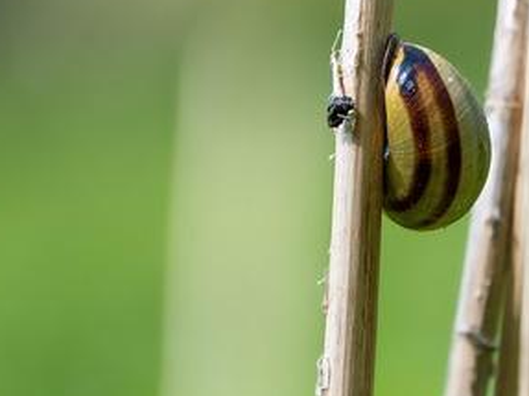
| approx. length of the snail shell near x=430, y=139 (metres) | 0.02 |
